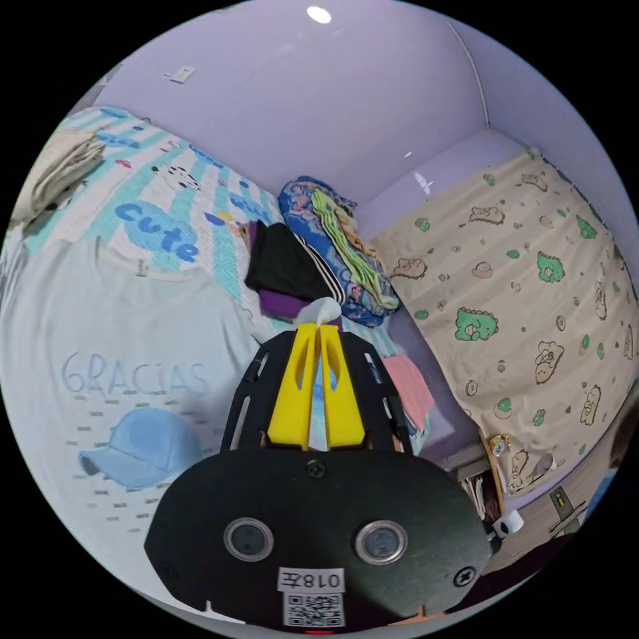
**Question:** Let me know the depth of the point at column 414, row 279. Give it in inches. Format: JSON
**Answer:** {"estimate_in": 45.7}

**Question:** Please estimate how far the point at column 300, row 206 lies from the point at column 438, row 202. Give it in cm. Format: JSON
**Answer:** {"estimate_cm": 106.4}

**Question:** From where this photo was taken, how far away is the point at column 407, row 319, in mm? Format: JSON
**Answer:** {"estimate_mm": 1250}

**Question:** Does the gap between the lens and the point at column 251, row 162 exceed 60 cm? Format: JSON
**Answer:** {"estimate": true}

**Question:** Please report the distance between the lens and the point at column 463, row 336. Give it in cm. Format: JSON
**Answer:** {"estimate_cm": 93.5}

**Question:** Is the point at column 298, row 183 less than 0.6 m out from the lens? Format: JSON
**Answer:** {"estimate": false}

